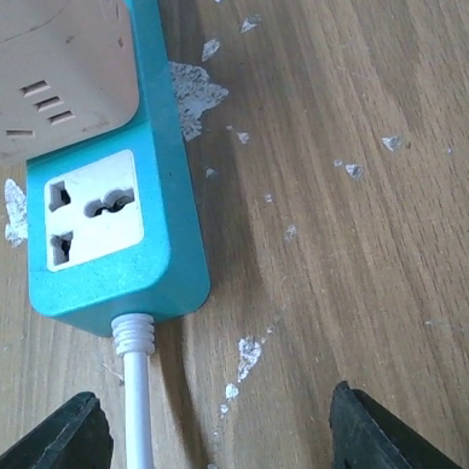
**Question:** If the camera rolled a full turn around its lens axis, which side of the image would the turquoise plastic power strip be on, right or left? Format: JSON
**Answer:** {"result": "left"}

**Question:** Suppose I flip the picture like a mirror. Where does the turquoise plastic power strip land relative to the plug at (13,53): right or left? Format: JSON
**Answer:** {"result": "left"}

